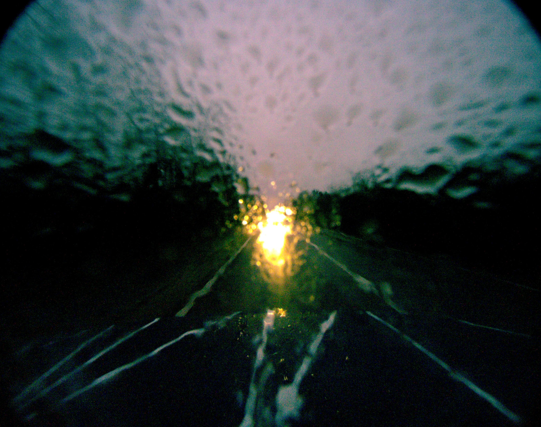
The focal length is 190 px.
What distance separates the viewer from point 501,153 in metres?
16.9

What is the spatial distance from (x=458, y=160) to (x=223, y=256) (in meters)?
25.1

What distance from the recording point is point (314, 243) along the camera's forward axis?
1044 centimetres

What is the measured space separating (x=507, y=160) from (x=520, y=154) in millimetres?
2334

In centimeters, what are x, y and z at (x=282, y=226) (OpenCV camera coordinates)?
(143, 134, 2377)

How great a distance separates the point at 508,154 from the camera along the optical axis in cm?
1752

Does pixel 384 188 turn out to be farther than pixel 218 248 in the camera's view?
Yes

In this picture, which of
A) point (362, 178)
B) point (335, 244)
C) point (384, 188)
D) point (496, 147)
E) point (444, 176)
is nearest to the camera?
point (335, 244)

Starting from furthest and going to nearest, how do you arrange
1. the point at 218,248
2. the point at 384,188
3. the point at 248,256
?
the point at 384,188
the point at 218,248
the point at 248,256

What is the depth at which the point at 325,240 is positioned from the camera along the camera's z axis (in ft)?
37.1

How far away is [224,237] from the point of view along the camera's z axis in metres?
15.8

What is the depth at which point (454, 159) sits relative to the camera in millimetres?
20931

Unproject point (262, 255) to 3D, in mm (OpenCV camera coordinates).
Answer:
(-357, 1605, 7737)

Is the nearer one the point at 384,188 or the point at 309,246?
the point at 309,246

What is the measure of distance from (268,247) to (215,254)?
8.37 ft

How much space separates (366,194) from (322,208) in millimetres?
19453

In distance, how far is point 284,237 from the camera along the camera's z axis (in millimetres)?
13083

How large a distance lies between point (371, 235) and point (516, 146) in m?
14.5

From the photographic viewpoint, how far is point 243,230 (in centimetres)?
2135

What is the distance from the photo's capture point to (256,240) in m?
12.3

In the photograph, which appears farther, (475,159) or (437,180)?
(437,180)

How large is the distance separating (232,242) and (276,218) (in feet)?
59.5

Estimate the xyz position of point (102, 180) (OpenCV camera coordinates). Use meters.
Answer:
(-17.33, -3.62, 19.47)
